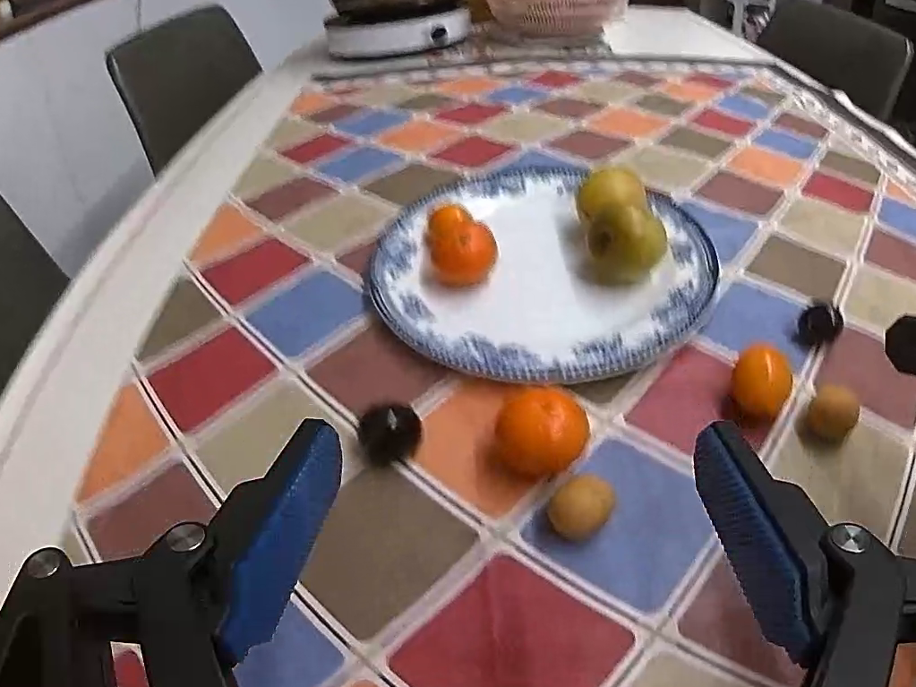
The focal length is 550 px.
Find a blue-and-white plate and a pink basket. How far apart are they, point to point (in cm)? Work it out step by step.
Blue-and-white plate: pixel (535, 322), depth ≈ 30.7 cm
Pink basket: pixel (570, 7), depth ≈ 74.7 cm
Offset in the image plane ≈ 43.8 cm
Depth offset = 74.7 - 30.7 = 44.0 cm
Distance = sqrt(offset in the image plane^2 + depth offset^2) = sqrt(43.8^2 + 44.0^2) = 62.1 cm
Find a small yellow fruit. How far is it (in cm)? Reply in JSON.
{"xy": [580, 504], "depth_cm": 19.7}
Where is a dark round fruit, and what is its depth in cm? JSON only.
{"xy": [391, 427], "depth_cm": 22.8}
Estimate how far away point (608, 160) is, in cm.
47.6
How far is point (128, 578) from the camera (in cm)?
6.1
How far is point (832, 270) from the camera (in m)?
0.344
